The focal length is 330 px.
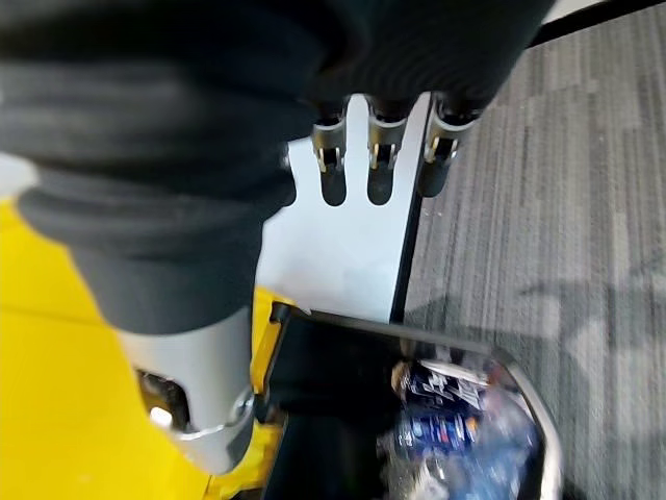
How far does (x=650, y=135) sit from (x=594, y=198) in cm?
14.4

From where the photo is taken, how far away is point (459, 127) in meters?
0.121

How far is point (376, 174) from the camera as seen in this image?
16.6cm

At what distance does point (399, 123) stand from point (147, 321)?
114 mm

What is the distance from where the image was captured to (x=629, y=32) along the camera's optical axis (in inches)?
25.53

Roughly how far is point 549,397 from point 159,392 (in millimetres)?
634

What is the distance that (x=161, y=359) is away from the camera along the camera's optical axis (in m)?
0.070

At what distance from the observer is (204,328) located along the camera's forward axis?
0.070m

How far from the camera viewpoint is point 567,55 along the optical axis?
711 mm

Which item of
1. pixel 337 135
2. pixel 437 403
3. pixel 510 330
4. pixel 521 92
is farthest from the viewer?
pixel 521 92

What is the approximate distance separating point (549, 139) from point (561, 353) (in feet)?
1.428

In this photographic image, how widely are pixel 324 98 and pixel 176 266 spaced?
0.047m

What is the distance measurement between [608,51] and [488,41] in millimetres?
917

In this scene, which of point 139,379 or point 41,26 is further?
point 139,379

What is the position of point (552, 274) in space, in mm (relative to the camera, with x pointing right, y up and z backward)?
(418, -15, -588)

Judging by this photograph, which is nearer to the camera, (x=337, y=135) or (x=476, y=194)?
(x=337, y=135)

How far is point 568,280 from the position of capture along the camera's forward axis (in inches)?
22.46

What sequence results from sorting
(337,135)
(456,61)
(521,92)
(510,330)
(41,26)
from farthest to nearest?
(521,92) → (510,330) → (337,135) → (456,61) → (41,26)

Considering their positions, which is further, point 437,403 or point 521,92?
point 521,92

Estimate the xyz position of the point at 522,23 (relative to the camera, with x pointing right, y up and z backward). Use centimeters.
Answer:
(3.8, 4.5, -6.0)

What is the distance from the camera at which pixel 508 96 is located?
0.764 m

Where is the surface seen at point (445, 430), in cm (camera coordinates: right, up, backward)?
(16.9, -22.0, -43.6)

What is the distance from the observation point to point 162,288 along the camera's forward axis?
61 millimetres
